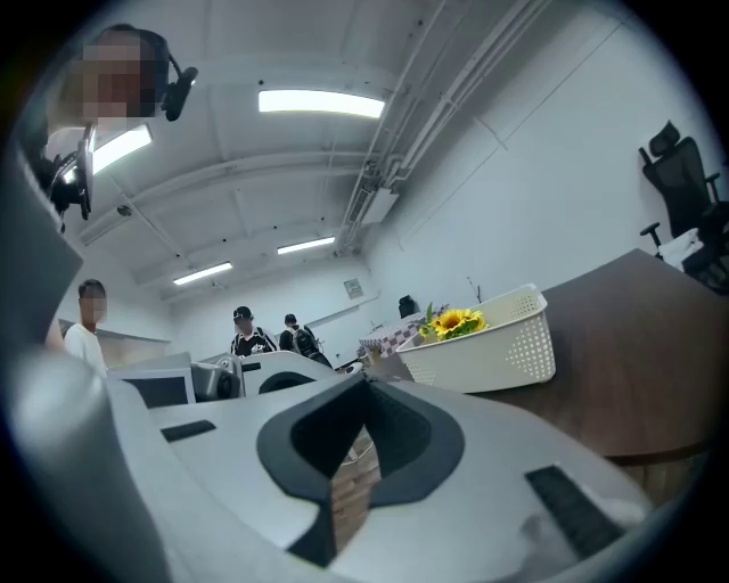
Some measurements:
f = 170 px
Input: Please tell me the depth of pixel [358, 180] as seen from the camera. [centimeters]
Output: About 228.9 cm.
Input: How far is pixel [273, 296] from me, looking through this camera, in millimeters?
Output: 3908 mm from the camera.
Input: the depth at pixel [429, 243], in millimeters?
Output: Its depth is about 2795 mm.
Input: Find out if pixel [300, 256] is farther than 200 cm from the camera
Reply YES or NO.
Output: YES
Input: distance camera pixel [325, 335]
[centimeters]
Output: It's 418.9 cm away.
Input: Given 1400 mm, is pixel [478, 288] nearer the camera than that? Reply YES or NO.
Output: NO
